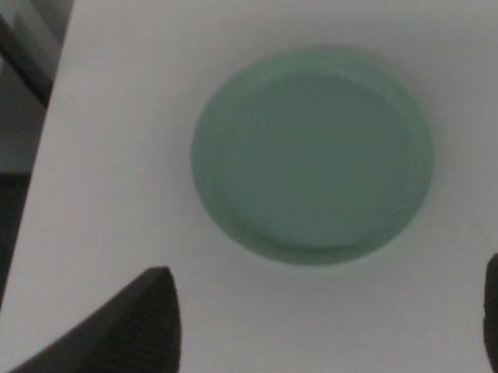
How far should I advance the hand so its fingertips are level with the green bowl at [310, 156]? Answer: 29.0 cm.
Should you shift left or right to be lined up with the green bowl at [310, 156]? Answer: Left.
